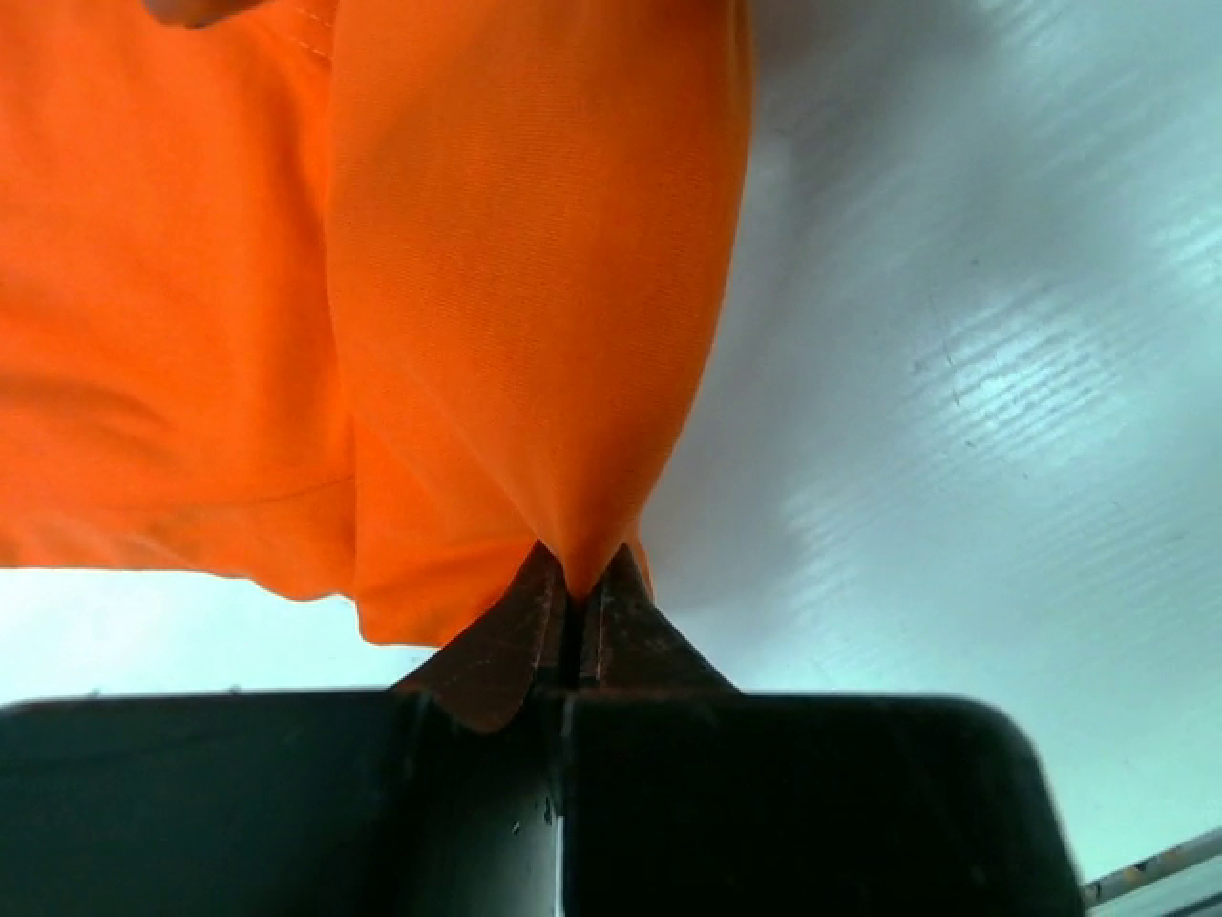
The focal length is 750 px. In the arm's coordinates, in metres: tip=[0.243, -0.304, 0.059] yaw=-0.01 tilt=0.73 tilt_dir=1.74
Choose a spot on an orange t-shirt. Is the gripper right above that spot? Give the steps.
Orange t-shirt: pixel (363, 272)
Where the gripper would land: (620, 502)
Offset right in the image: about -0.038 m
Offset up in the image: about 0.054 m
Image right, in the arm's axes = (cos(yaw), sin(yaw)) = (cos(-0.01), sin(-0.01)) = (1.000, -0.010)
Image up, in the arm's axes = (-sin(yaw), cos(yaw)) = (0.010, 1.000)
Move = offset right * image right + offset up * image up = -0.038 * (1.000, -0.010) + 0.054 * (0.010, 1.000) = (-0.037, 0.054) m
Target = tip + move = (0.243, -0.304) + (-0.037, 0.054) = (0.206, -0.250) m
Distance to move = sqrt((-0.037)^2 + 0.054^2) = 0.065 m
Lined up (within 0.02 m)? 0.065 >= 0.02, so no
